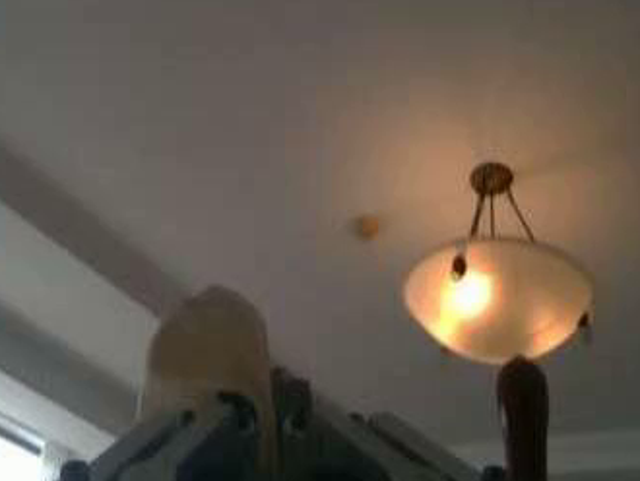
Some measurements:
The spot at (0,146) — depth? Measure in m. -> 2.469m
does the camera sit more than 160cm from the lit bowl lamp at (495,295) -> yes
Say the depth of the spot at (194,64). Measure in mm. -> 2064mm
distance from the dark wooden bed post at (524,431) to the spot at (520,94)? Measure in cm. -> 106.8cm
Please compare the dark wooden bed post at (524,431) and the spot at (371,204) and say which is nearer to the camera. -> the dark wooden bed post at (524,431)
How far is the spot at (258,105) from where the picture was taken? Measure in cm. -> 217.5cm
